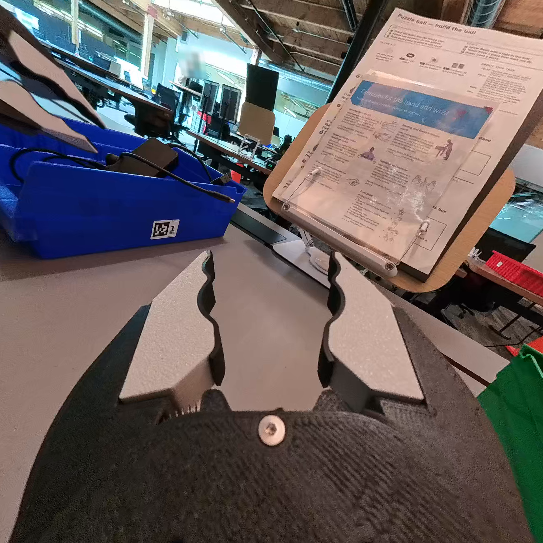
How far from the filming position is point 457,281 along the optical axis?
1.557 meters

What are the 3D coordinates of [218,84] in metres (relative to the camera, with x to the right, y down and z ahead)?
(-0.587, -2.061, 2.509)

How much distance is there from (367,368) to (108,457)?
0.066 metres

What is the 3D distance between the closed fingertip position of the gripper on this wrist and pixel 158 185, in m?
0.197

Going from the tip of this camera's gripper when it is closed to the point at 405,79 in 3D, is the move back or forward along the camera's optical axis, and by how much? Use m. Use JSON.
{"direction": "forward", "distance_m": 0.244}

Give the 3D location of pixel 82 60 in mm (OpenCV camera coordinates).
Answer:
(-2410, -2696, 2909)

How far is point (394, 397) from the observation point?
0.060m

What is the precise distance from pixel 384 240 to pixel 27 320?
0.413m

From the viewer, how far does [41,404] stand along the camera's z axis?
14.2 centimetres

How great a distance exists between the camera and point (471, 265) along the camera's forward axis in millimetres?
1336

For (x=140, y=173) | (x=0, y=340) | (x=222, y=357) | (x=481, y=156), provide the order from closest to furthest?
1. (x=222, y=357)
2. (x=0, y=340)
3. (x=140, y=173)
4. (x=481, y=156)

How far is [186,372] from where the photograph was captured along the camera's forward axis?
0.065 m

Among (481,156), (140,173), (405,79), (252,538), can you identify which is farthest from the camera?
(405,79)

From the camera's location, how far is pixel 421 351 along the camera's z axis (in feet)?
0.235

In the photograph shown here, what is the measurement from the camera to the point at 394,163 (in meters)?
0.372

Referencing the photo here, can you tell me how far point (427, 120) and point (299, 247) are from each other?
1.062ft

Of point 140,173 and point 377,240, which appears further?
point 377,240

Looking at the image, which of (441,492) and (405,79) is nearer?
(441,492)

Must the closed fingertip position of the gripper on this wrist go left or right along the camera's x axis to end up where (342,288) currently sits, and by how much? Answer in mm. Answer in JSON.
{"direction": "right", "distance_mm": 31}

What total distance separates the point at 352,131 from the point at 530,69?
275 mm

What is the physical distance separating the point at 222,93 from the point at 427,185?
288.7 cm

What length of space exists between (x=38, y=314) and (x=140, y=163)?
0.707 feet

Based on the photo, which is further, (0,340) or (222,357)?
(0,340)

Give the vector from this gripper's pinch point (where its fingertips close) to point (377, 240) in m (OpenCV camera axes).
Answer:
(0.163, -0.033, 0.199)

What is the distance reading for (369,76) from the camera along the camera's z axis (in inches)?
16.24

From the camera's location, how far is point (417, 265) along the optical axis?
13.16 inches

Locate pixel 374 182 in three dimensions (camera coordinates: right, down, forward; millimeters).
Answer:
(170, -147, 376)
